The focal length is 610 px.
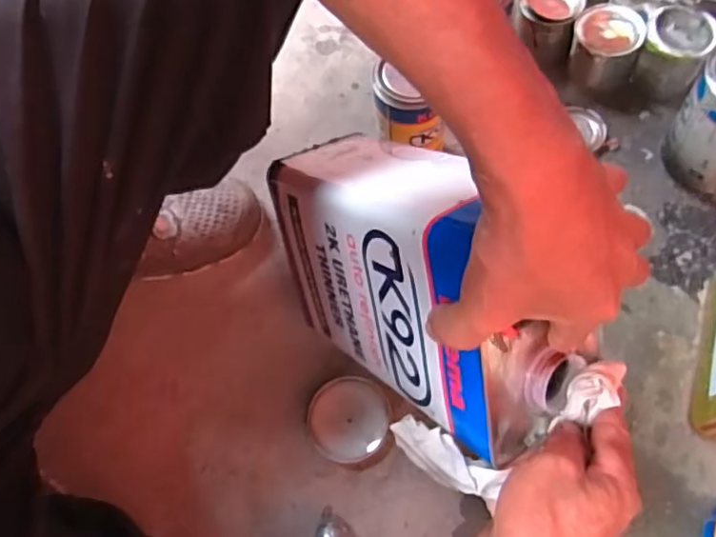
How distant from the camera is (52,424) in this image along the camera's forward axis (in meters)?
0.605

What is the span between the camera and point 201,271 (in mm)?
655

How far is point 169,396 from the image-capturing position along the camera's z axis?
2.004 ft

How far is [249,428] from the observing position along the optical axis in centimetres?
59.1

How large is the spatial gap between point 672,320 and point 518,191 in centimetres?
43.4

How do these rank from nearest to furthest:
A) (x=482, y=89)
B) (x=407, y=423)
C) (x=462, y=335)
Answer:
(x=482, y=89)
(x=462, y=335)
(x=407, y=423)

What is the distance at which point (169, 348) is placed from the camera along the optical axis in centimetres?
63.0

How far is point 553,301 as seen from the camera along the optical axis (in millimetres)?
279

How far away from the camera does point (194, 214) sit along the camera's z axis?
63.8 cm

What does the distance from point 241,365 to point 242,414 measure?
5.0cm

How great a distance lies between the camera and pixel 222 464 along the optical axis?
0.580 m

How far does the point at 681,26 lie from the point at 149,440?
2.308 feet

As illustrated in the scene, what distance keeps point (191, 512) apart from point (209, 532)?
0.026 m

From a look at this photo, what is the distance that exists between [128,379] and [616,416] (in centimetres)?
46.2

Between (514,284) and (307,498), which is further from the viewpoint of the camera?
(307,498)

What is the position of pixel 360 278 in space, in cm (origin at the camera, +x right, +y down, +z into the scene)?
(0.2, 0.7, 42.4)

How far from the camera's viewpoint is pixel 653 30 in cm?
64.2

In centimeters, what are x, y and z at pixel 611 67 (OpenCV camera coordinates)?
(28.1, -22.3, 66.1)

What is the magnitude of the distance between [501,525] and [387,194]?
20.5cm

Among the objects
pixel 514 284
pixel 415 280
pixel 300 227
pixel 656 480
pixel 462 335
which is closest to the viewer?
pixel 514 284

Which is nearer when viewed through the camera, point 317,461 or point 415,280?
point 415,280

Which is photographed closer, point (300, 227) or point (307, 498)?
point (300, 227)

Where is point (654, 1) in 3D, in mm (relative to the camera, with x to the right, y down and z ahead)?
(329, -296, 659)
